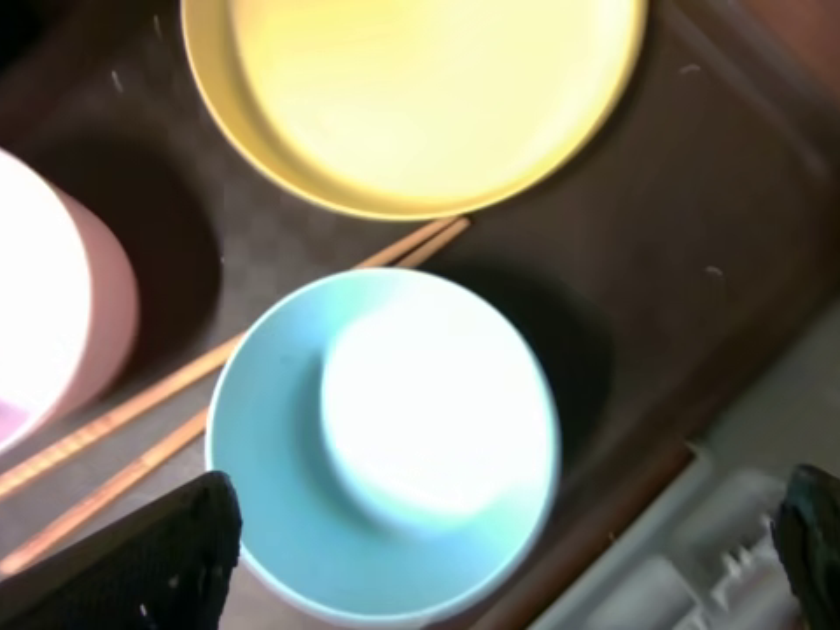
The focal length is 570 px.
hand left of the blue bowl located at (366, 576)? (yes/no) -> no
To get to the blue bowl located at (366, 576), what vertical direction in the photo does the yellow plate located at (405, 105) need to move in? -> down
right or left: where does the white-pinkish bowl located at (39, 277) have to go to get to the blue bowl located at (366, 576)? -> right
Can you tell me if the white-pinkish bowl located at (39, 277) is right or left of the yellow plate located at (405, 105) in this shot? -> left
